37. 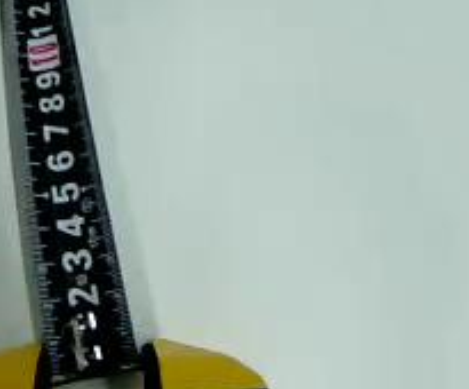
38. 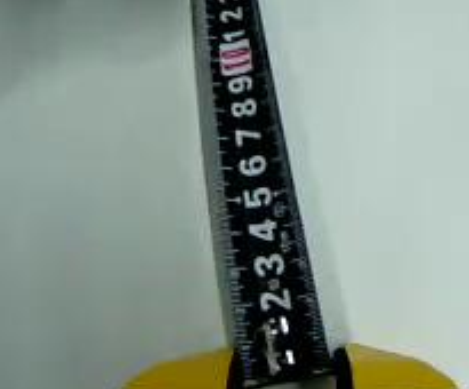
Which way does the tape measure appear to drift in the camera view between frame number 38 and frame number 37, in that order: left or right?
Left.

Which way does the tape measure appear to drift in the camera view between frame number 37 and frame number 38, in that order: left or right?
Right.

